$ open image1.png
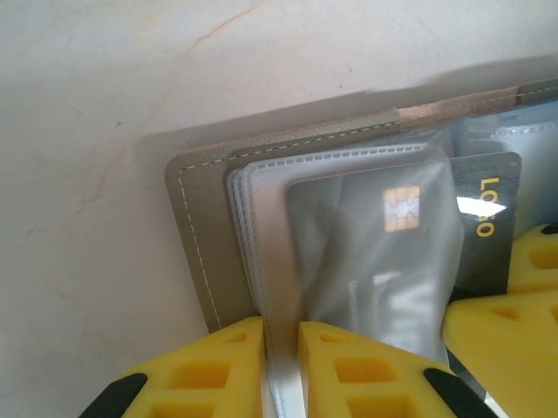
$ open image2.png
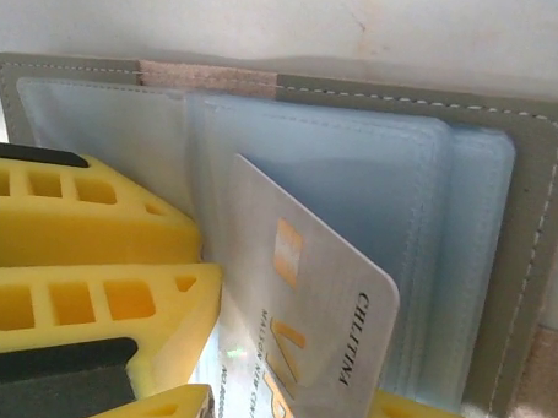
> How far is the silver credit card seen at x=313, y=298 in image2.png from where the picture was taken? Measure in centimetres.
8.4 cm
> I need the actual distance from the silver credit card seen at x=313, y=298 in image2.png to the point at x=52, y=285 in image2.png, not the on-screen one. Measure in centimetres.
5.3 cm
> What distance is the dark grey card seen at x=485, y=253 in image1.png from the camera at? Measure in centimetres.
9.0 cm
